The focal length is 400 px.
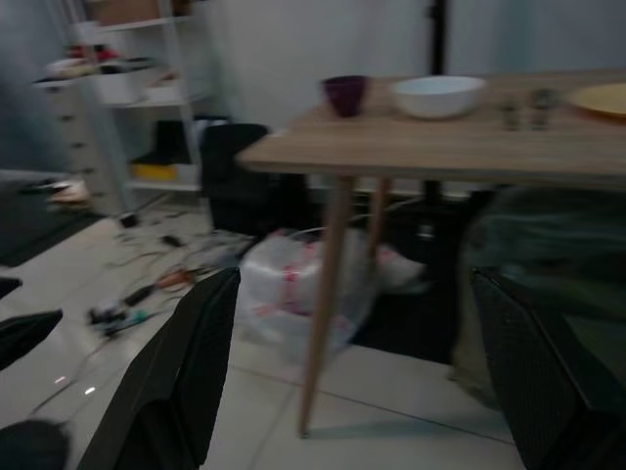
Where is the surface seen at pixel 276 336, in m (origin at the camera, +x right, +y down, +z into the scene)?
(-0.112, 0.305, 1.126)

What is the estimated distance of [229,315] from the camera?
0.10 m

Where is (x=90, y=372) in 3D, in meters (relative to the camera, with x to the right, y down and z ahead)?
(-0.664, 0.425, 1.165)

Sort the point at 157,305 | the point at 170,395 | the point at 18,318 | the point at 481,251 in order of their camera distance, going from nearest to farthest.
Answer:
the point at 170,395, the point at 18,318, the point at 481,251, the point at 157,305

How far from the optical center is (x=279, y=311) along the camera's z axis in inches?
44.99

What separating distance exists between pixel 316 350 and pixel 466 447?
0.39m

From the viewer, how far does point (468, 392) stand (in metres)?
0.95

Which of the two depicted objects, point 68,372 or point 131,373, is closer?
point 131,373

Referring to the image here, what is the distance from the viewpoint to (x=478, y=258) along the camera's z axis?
2.831 ft

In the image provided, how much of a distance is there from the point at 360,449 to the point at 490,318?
2.931 feet

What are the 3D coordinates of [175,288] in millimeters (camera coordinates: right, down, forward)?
(-526, 225, 1490)

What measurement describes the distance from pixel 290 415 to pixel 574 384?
0.99m

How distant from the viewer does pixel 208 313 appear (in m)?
0.09

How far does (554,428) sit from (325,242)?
26.03 inches

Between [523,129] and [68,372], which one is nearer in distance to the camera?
[523,129]

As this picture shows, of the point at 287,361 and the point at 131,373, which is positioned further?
the point at 287,361

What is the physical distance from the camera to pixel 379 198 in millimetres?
1110

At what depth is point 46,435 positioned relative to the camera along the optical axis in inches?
38.44

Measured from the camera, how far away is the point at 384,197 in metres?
1.10

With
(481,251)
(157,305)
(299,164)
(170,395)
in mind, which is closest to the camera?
(170,395)

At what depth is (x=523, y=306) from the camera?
88mm

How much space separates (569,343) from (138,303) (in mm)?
1540
